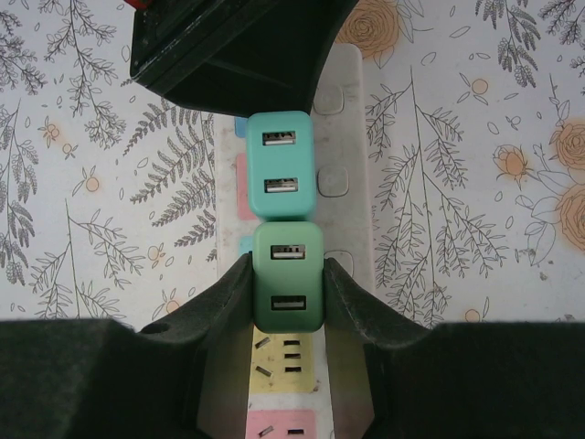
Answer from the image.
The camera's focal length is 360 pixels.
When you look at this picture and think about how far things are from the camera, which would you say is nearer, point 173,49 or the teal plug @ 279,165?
point 173,49
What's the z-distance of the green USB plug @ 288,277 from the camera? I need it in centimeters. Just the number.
12.7
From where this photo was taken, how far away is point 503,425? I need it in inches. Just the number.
1.1
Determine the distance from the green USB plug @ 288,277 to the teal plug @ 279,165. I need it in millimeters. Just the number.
41
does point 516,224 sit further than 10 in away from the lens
No
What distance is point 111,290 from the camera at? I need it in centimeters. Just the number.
21.0
